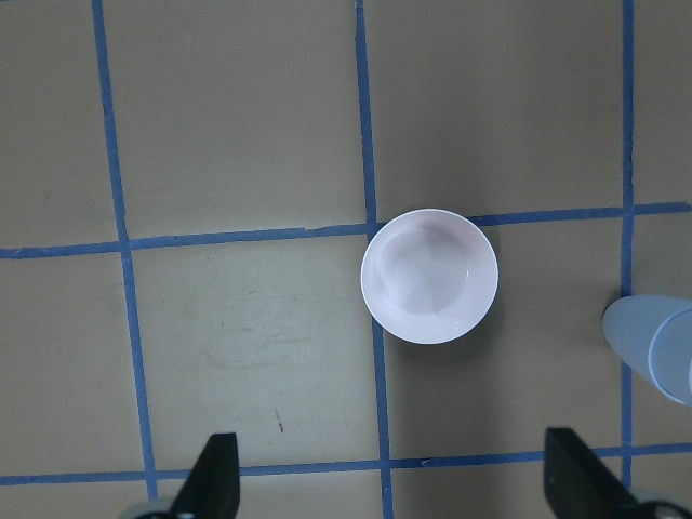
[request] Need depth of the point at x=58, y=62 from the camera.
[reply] about 18.3in
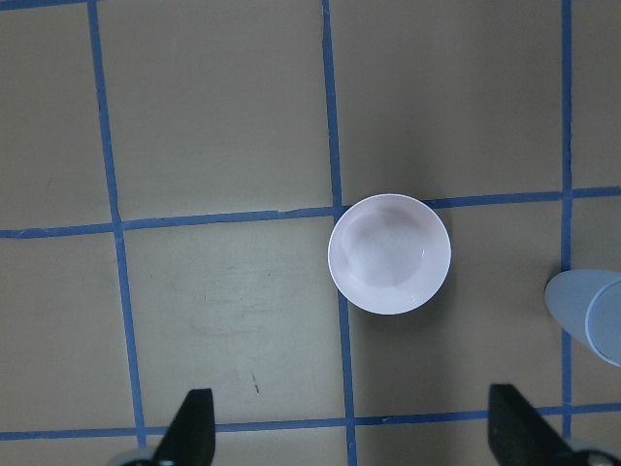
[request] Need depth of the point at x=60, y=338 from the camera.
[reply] about 19.9in
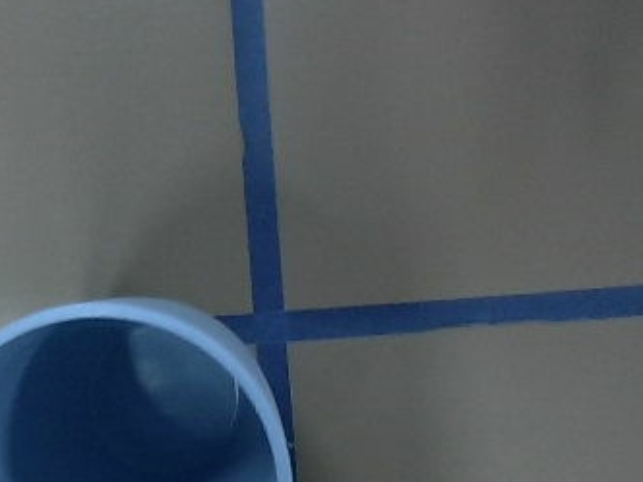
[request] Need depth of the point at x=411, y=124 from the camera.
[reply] about 11.2in
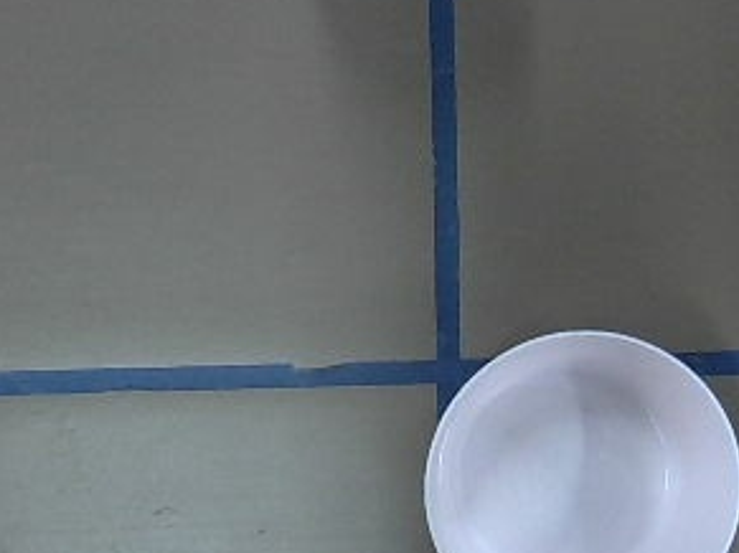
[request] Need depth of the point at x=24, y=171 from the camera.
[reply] about 18.9in
